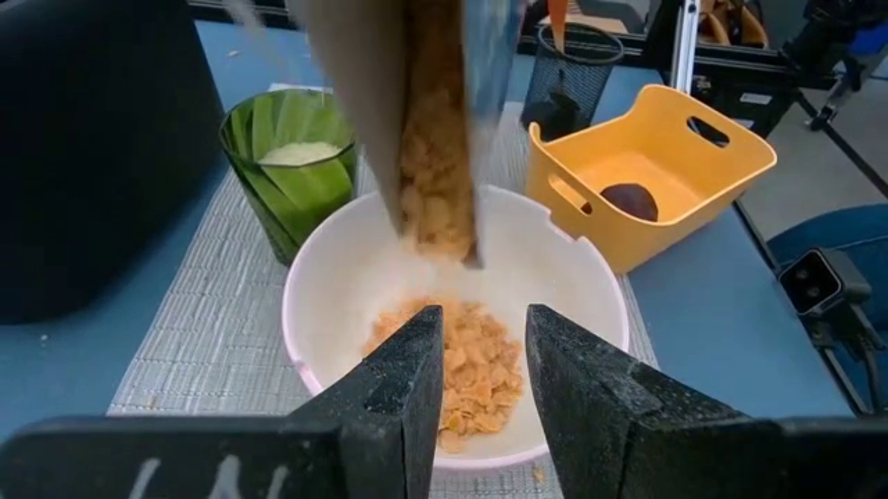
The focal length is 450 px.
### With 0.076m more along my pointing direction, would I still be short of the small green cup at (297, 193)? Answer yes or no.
yes

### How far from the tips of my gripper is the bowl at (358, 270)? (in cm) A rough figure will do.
about 20cm

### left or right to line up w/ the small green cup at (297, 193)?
left

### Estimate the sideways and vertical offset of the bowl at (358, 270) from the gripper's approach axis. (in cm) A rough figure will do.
7cm to the left; 6cm down

